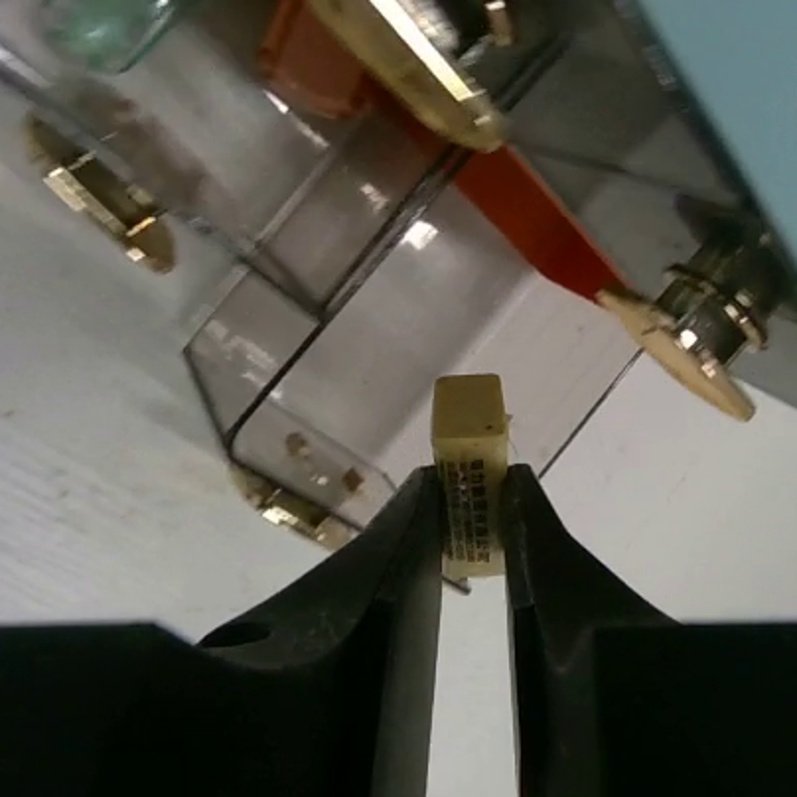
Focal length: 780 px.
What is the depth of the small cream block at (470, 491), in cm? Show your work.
Physical span ≈ 3.9 cm
Endpoints: (470, 375), (470, 579)
Apparent span = 579 − 375 = 204 px
Distance from the camera = focal length × physical span ÷ apparent span = 780 × 3.9 ÷ 204 = 14.9 cm
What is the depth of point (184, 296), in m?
0.21
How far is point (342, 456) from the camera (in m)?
0.26
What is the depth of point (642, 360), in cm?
30.7
